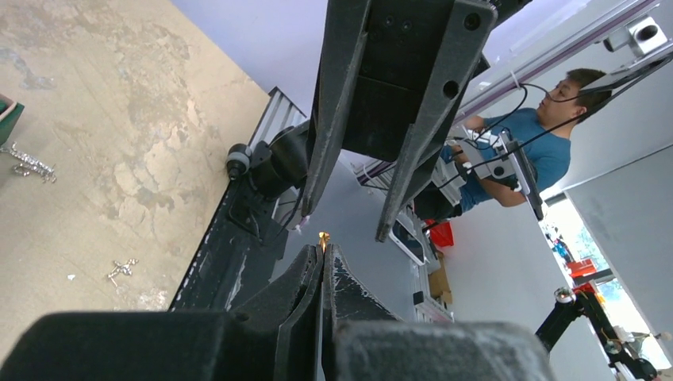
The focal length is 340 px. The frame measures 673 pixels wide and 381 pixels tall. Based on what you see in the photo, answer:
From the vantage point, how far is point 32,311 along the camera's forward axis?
28.8cm

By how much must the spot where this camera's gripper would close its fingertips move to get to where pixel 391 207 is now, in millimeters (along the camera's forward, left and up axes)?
(9, -31, 19)

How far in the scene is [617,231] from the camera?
7.743 feet

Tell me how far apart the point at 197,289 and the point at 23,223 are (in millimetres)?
177

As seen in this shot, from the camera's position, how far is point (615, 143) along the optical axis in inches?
92.07

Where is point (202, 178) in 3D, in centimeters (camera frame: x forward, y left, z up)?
(49.9, 20.4, 2.2)

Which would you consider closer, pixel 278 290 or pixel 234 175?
pixel 278 290

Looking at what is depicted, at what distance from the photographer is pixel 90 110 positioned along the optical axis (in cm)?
41.2

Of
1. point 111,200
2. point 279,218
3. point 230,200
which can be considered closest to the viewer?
point 111,200

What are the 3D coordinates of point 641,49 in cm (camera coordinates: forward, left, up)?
(58.9, -52.3, 25.1)

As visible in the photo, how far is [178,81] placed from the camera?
0.55 meters

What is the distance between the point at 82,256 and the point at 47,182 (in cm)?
8.4

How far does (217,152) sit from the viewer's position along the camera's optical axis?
54.9 centimetres

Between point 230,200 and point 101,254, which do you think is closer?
point 101,254

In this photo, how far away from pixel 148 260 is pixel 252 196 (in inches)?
7.63

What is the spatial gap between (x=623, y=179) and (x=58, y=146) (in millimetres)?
3179

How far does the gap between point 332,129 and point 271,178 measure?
0.38 m

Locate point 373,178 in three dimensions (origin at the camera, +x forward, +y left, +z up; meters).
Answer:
(0.910, -0.085, 0.039)

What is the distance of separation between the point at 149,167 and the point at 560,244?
288.4cm

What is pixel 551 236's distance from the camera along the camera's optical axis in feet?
8.58

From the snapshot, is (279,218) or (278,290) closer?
(278,290)

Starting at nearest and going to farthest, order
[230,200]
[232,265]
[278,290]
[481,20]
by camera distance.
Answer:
[278,290] → [481,20] → [232,265] → [230,200]

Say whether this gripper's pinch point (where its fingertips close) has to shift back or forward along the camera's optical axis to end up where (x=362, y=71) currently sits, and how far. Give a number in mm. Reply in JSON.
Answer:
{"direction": "forward", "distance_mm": 49}

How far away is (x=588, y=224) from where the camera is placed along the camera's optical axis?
2.50 meters

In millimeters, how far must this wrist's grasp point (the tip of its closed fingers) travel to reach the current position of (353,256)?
553

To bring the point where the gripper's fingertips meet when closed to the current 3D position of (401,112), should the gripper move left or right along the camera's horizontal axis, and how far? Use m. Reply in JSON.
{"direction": "right", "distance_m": 0.044}

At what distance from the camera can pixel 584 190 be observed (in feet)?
8.56
